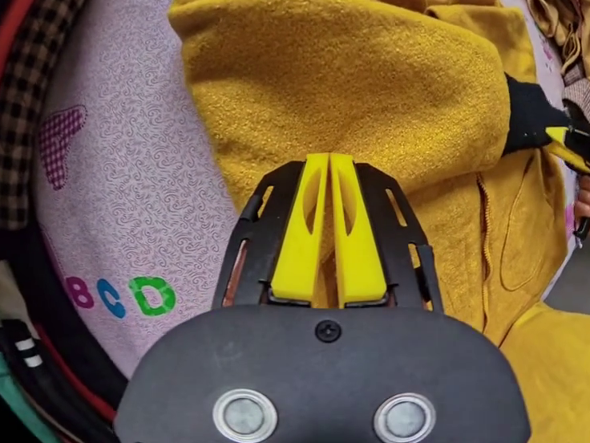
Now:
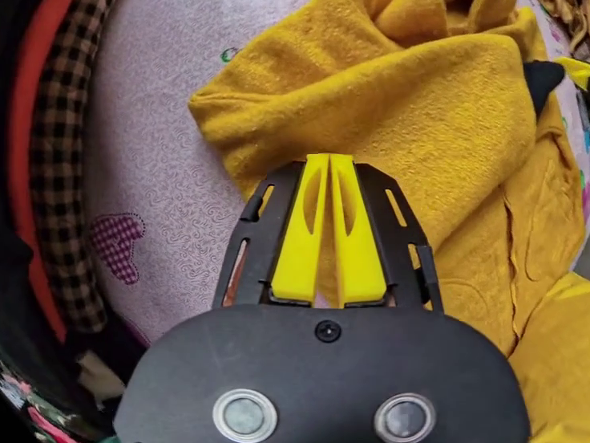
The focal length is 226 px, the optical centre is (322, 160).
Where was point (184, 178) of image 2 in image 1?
[137, 76]
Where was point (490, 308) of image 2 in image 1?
[458, 310]
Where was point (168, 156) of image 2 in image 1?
[131, 55]
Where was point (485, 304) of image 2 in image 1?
[451, 303]
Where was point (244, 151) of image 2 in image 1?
[195, 38]
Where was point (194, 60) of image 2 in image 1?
out of view
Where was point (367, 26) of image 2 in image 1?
out of view
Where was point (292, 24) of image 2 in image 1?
out of view
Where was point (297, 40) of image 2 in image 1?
out of view
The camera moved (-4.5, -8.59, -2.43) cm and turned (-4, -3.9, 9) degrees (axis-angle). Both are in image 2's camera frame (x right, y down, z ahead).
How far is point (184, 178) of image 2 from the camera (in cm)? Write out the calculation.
Same point in image 1: (137, 76)
Lens distortion: too large to triangulate
Depth ≈ 20.5 cm
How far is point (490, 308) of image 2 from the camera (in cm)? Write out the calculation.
Same point in image 1: (458, 310)
Lens distortion: too large to triangulate
Depth ≈ 26.7 cm
